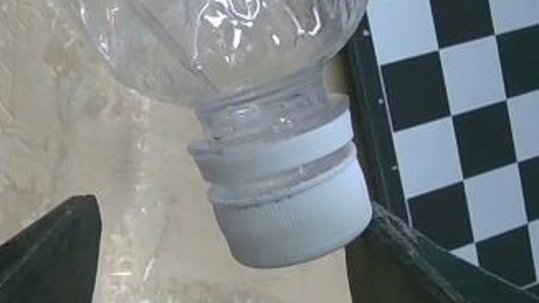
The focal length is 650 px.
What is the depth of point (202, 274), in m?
0.332
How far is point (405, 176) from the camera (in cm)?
33.8
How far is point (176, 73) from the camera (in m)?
0.107
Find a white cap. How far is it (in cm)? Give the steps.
Pixel: (276, 222)
Opposite edges: (213, 211), (360, 172)
Size in the image = √((360 - 213)² + (211 - 172)²) = 152 px
Actual size ≈ 2.8 cm
Distance from the camera = focal length · actual size / size in the image = 650 · 2.8 / 152 = 12.0 cm
